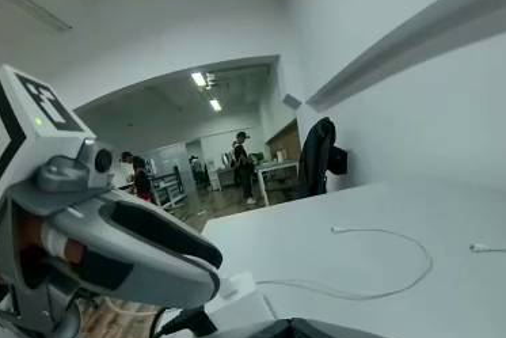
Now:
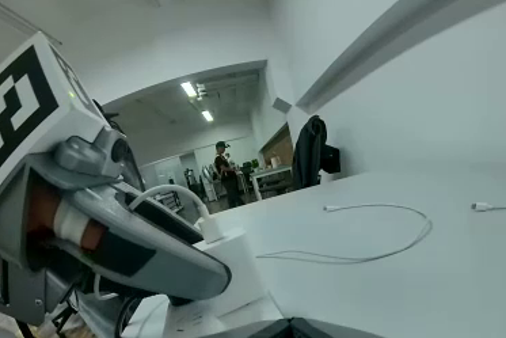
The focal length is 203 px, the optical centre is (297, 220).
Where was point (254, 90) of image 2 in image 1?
[264, 82]
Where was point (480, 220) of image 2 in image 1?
[477, 261]
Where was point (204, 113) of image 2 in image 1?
[212, 102]
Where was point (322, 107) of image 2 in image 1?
[332, 107]
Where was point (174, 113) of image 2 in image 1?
[182, 100]
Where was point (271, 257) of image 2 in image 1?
[280, 282]
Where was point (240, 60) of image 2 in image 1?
[251, 54]
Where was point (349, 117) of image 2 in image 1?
[359, 120]
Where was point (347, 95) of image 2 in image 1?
[359, 99]
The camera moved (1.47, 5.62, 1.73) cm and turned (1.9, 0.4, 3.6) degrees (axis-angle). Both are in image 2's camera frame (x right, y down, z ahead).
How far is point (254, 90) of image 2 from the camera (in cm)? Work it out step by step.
In image 1: (264, 82)
Lens distortion: too large to triangulate
Estimated depth: about 457.1 cm
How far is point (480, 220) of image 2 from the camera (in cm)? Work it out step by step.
In image 1: (477, 261)
Lens distortion: too large to triangulate
Estimated depth: about 23.8 cm
